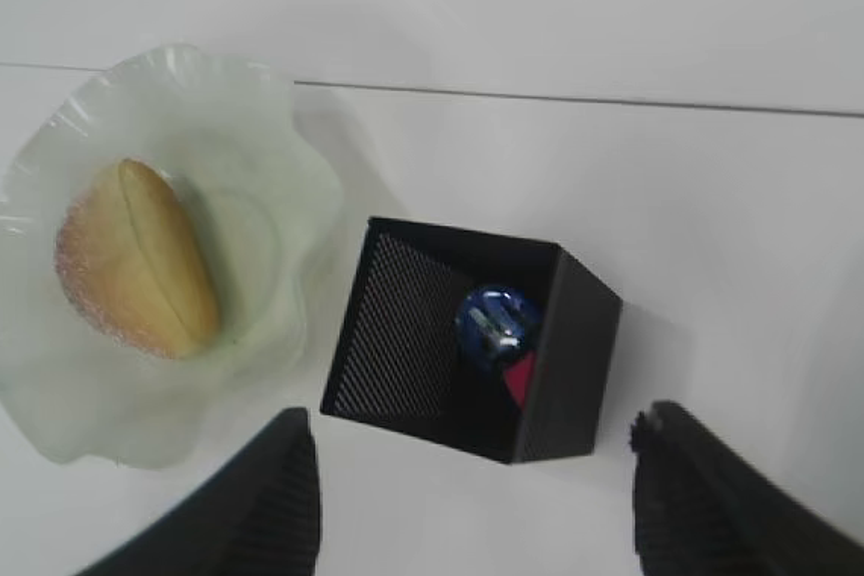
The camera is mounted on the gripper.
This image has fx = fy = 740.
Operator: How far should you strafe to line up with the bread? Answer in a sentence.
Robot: With respect to the gripper tips, the lateral displacement of the bread is 16.5 centimetres to the left.
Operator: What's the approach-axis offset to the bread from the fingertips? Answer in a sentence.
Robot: Ignoring sideways offset, the bread is ahead of the fingertips along the approach axis by 24.4 centimetres.
